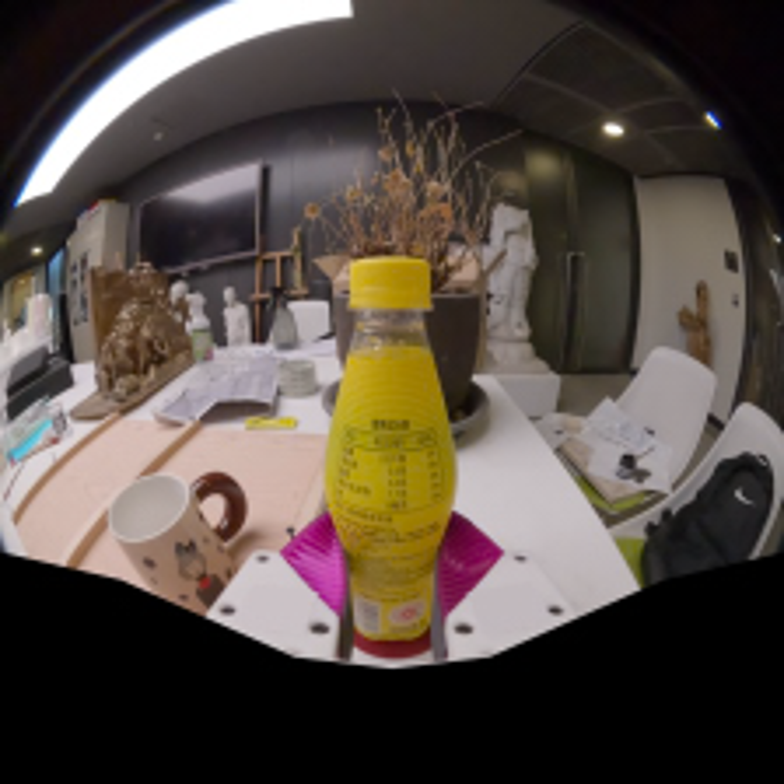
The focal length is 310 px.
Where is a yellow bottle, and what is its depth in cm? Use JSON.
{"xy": [390, 453], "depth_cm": 9.8}
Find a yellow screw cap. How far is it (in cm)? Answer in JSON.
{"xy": [386, 281], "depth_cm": 9.8}
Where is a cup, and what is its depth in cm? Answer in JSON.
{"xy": [159, 519], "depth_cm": 19.2}
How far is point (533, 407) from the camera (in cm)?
201.6
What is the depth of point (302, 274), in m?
2.310
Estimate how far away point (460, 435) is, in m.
0.453
